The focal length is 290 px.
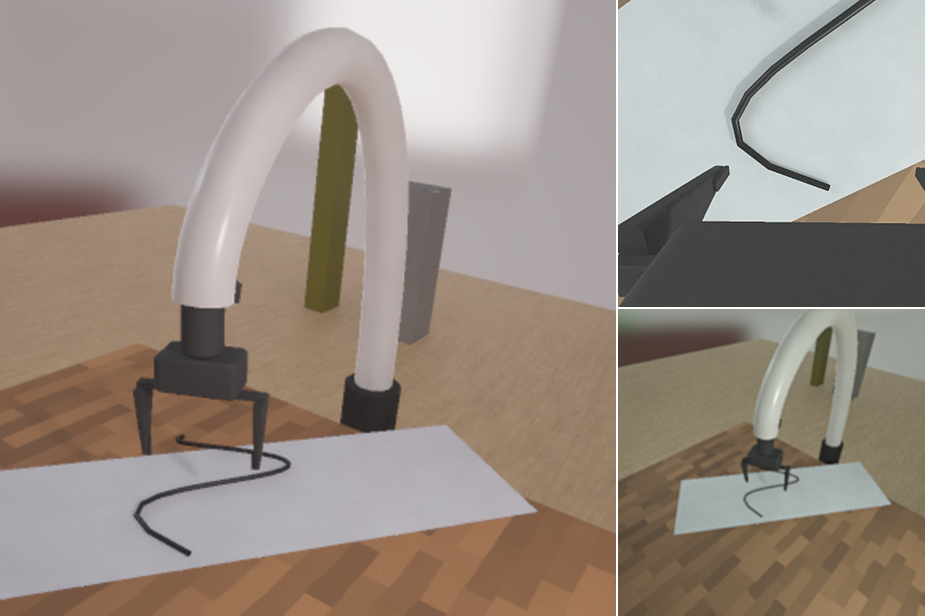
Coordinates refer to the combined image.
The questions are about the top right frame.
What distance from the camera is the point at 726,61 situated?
22.5 centimetres

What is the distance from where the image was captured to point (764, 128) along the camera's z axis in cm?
24.3

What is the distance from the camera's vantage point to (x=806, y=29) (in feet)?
0.682

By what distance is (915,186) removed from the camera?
24.6 cm

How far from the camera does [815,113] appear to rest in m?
0.232
